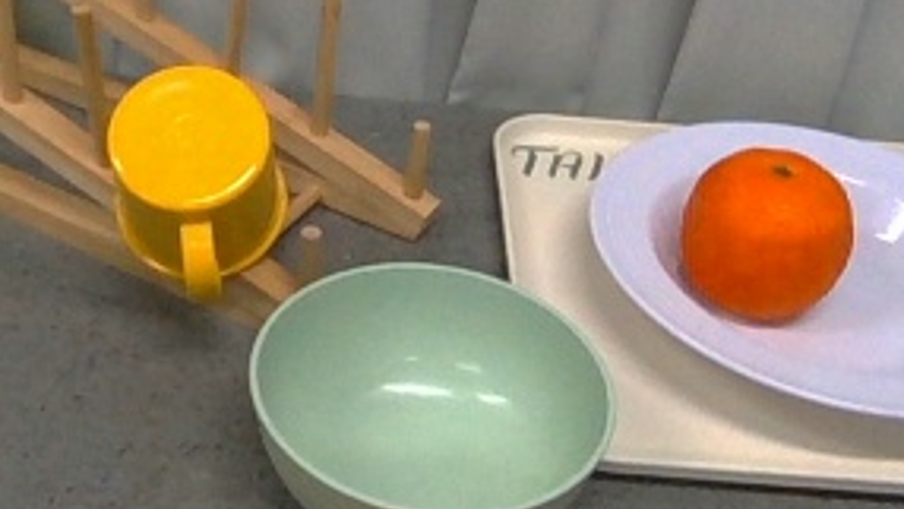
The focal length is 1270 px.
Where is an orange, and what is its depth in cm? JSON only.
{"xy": [763, 213], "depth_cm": 55.9}
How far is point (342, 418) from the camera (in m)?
0.515
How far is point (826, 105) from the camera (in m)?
0.744
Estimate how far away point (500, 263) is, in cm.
63.9
